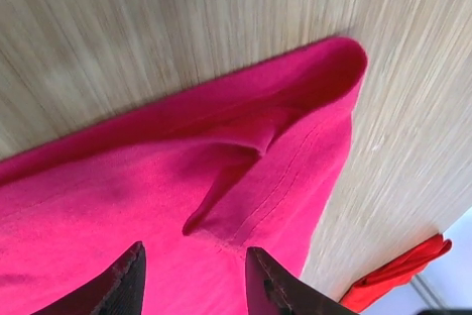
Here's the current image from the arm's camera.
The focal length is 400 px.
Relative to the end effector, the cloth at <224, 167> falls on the right.
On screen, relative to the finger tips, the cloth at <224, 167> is higher.
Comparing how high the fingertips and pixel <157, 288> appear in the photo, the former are higher.
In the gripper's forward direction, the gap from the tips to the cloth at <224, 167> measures 1.1 inches.
